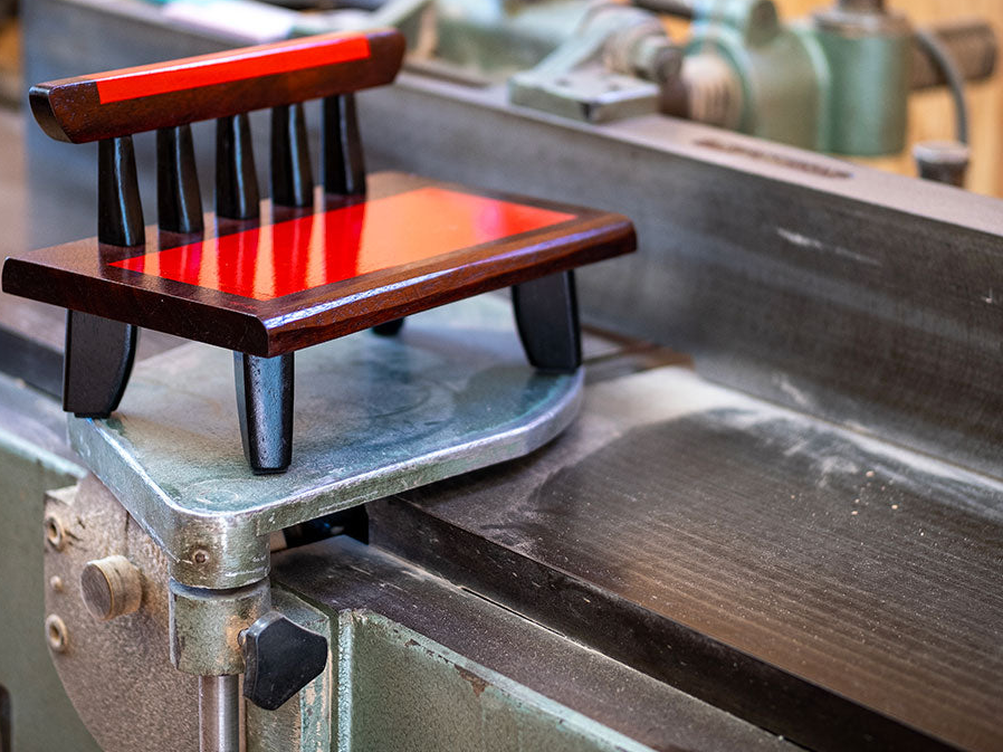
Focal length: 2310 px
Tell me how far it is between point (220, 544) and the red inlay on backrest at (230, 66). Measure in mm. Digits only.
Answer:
236
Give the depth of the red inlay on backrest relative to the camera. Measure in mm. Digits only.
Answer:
1097
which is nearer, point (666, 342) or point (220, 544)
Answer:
point (220, 544)
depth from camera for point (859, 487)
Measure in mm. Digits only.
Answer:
1126
